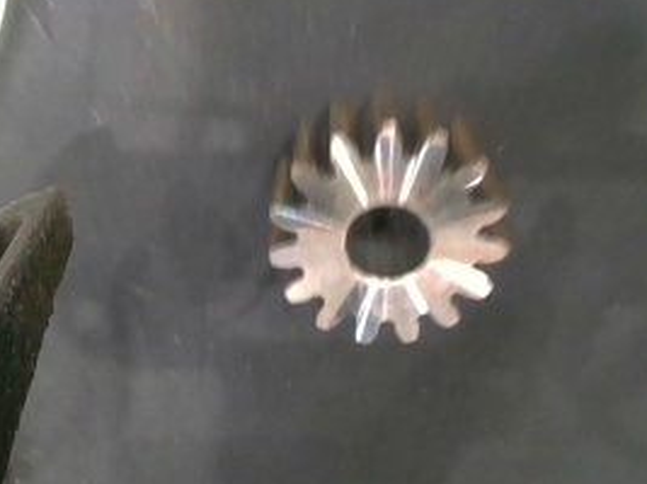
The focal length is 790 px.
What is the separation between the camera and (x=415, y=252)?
0.472 feet

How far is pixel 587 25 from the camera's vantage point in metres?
0.147

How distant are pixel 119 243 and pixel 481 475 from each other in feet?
0.343

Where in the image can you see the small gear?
(388,245)

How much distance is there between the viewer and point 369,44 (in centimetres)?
14.8

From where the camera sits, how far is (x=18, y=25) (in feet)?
0.481

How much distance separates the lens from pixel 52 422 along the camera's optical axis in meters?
0.189

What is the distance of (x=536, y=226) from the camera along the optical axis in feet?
0.541

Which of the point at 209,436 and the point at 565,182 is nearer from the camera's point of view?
the point at 565,182

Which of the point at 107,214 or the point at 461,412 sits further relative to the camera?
the point at 461,412

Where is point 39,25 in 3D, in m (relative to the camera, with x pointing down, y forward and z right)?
(-0.041, 0.147, -0.053)

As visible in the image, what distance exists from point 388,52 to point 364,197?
3.1 centimetres

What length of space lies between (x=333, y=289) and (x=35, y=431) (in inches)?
3.67

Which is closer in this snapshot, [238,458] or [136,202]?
[136,202]

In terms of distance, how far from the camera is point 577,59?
15.0 cm

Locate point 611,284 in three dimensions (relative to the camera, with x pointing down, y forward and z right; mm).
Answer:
(9, 171, 62)

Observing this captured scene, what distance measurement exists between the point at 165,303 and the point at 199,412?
31mm

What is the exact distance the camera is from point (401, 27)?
147 millimetres
